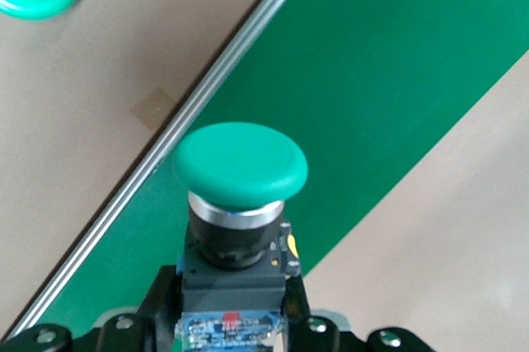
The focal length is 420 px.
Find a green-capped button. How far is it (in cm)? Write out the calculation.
Location: (239, 165)
Opposite edges: (175, 165), (306, 165)
Span in the image = 306 - 175 = 131 px
True span: about 4.0 cm
Depth = focal length * true span / span in the image = 420 * 4.0 / 131 = 12.8 cm
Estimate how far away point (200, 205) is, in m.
0.124
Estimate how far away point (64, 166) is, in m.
0.308
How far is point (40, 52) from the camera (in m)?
0.265
